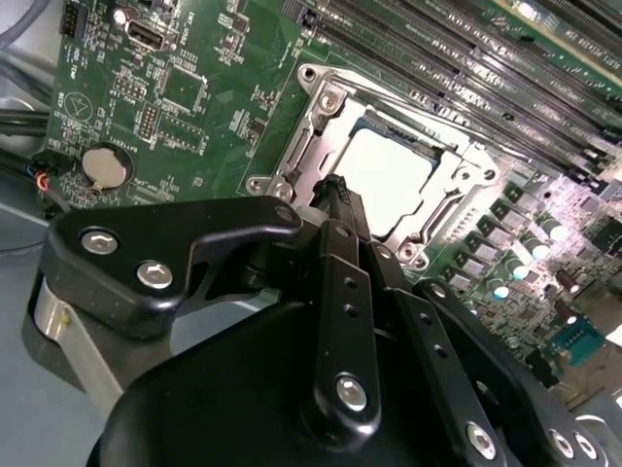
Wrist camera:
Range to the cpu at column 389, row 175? I'd estimate 17 centimeters.
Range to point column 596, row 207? I'd estimate 19 centimeters.
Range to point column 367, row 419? I'd estimate 6 centimeters.
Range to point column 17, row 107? I'd estimate 19 centimeters.
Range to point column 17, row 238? I'd estimate 18 centimeters.
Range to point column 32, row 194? I'd estimate 20 centimeters.
